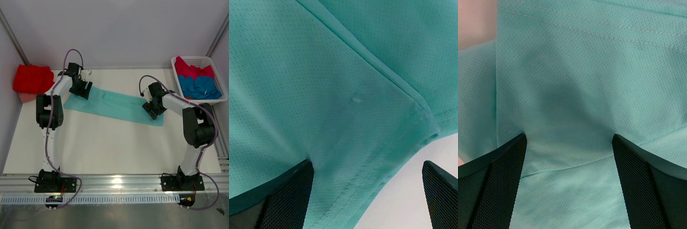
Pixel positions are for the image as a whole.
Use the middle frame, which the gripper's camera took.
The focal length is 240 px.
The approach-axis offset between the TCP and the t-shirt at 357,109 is 1.6 centimeters.
